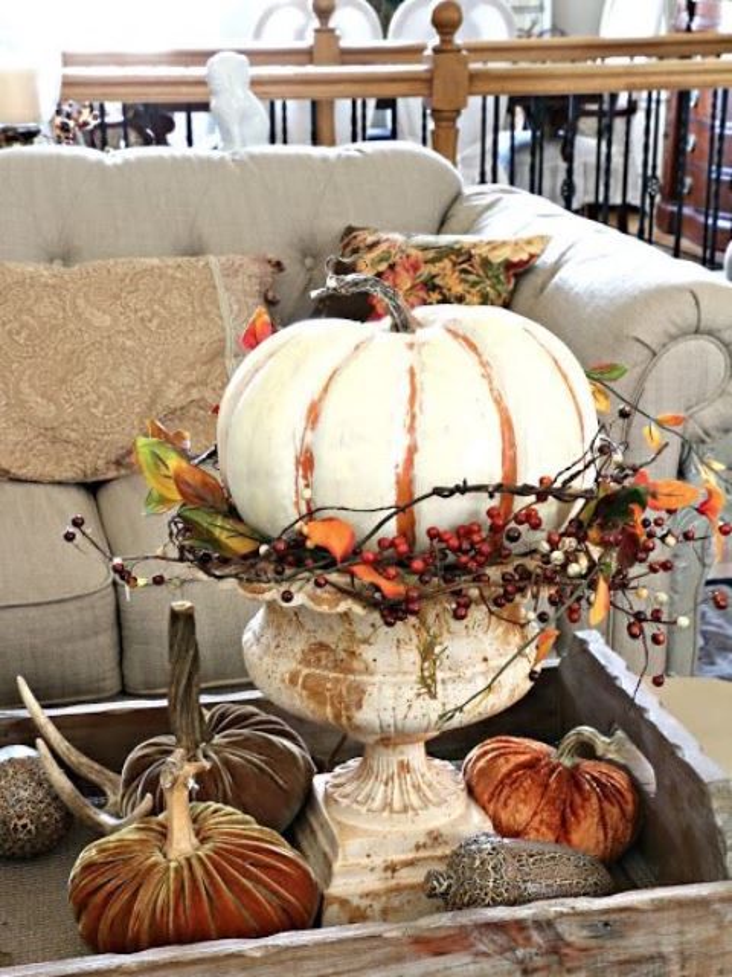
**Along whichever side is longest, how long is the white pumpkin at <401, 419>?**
I'd say 0.29 m.

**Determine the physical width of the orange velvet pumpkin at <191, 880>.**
0.19 m, roughly.

